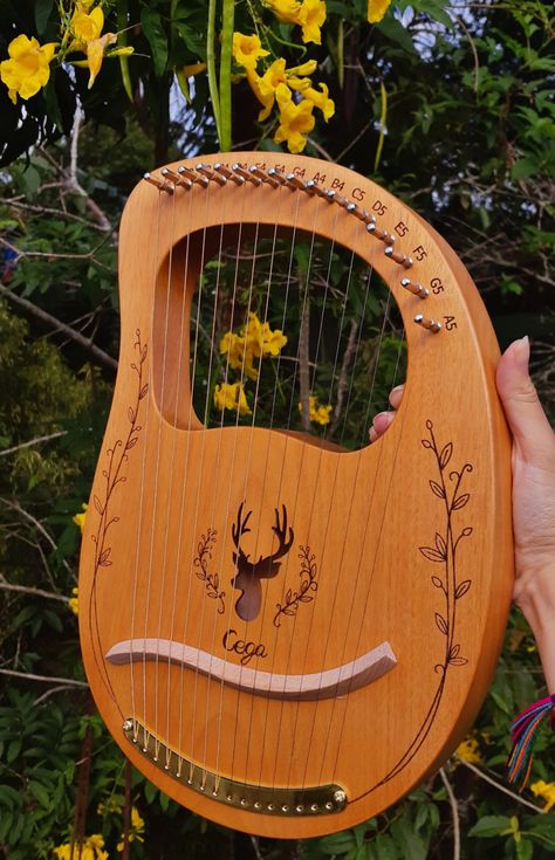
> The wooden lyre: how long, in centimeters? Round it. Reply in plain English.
The physical length of the wooden lyre comes to roughly 40 cm.
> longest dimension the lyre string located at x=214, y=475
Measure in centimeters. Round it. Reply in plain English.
The estimated length of the lyre string located at x=214, y=475 is 36 cm.
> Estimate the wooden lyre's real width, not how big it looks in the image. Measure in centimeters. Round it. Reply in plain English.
The estimated width of the wooden lyre is 25 cm.
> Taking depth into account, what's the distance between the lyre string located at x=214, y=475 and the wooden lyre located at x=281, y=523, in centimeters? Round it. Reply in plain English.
The vector from the lyre string located at x=214, y=475 to the wooden lyre located at x=281, y=523 has a length of 6 cm.
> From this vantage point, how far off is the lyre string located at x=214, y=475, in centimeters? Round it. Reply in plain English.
Along the camera's viewing axis, the lyre string located at x=214, y=475 is 80 cm out.
